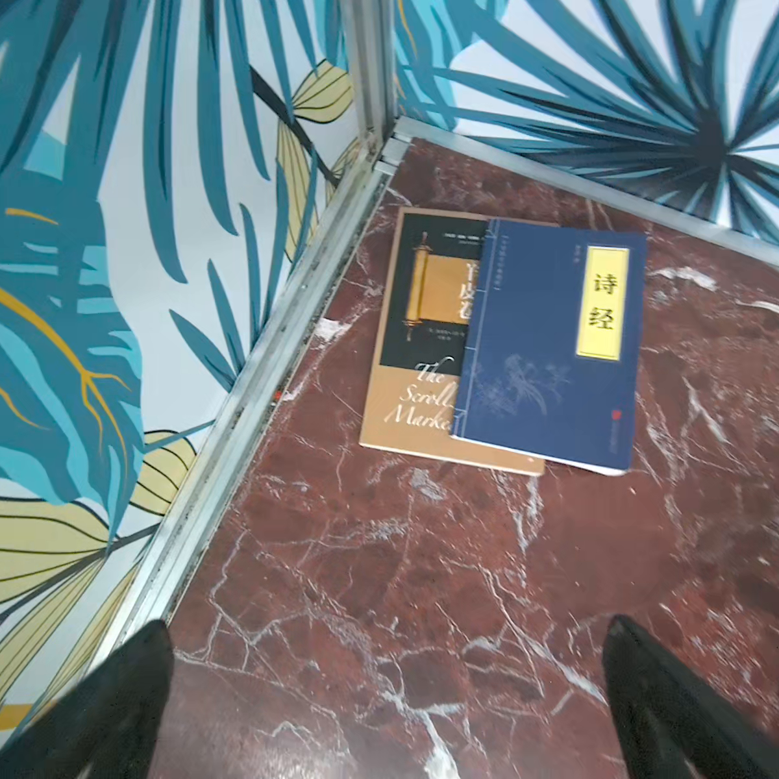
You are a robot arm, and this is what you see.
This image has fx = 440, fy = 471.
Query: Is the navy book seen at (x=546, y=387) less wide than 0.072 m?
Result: No.
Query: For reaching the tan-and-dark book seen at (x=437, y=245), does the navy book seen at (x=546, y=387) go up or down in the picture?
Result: up
